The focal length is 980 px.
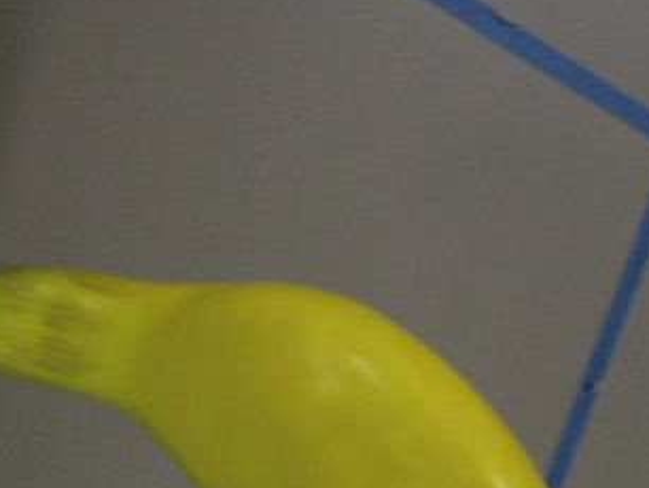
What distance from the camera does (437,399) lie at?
137 millimetres

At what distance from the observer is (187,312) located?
152mm

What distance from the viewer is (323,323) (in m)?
0.14

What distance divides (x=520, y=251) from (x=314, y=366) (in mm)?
232

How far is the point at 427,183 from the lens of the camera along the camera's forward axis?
1.109 feet

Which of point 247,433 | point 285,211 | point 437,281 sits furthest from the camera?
point 437,281

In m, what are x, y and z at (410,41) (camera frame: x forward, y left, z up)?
(0.328, -0.029, 0.067)

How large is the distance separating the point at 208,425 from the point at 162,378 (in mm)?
12

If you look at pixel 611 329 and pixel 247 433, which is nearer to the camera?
pixel 247 433

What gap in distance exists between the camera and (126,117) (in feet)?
0.97

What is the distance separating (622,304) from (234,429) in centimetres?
27.3

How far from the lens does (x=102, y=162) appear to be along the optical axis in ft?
0.96

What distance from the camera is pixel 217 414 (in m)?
0.14

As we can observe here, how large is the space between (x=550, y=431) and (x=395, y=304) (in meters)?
0.09

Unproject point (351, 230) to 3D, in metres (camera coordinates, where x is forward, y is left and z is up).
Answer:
(0.329, -0.009, 0.005)

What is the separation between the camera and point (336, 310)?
0.477 feet

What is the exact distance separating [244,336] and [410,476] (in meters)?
0.03

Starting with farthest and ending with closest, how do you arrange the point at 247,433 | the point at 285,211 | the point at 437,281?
the point at 437,281, the point at 285,211, the point at 247,433

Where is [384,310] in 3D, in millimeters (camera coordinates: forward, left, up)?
(338, -21, -23)

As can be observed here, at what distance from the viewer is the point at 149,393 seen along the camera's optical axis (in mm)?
152

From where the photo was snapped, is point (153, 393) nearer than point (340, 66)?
Yes

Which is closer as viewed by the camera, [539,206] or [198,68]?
[198,68]

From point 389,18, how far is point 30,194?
125 mm
